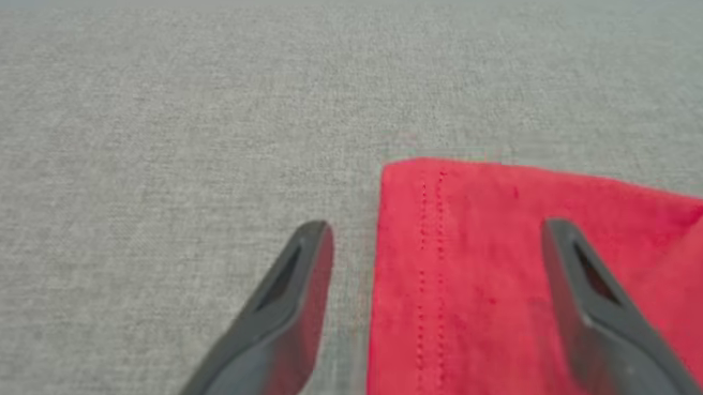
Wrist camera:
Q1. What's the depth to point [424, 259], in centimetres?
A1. 13.7 centimetres

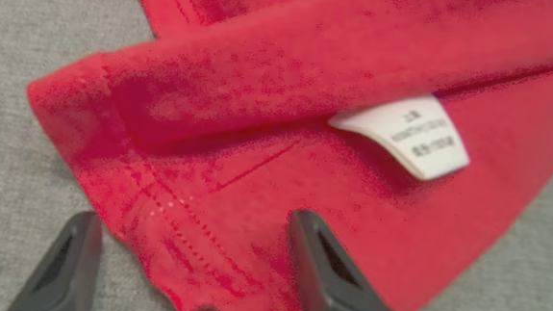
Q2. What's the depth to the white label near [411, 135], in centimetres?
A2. 11.6 centimetres

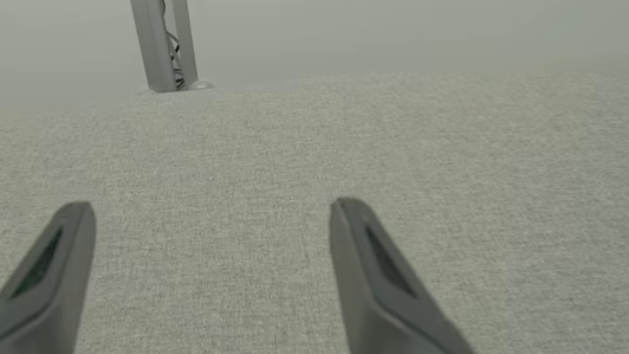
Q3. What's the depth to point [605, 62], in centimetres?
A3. 45.9 centimetres

